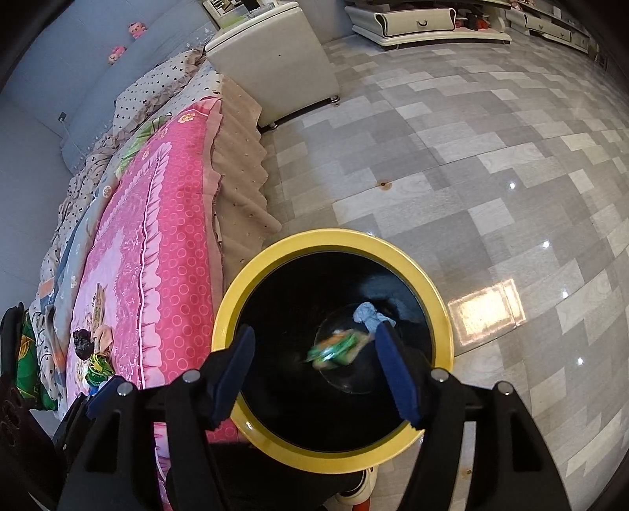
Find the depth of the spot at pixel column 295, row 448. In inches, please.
9 inches
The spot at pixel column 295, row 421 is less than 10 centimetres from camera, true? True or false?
False
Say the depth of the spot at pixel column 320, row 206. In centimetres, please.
85 centimetres
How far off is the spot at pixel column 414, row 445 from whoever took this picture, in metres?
0.50 metres
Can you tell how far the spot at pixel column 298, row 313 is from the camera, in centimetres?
31 centimetres
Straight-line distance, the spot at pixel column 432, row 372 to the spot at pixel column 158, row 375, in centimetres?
32 centimetres
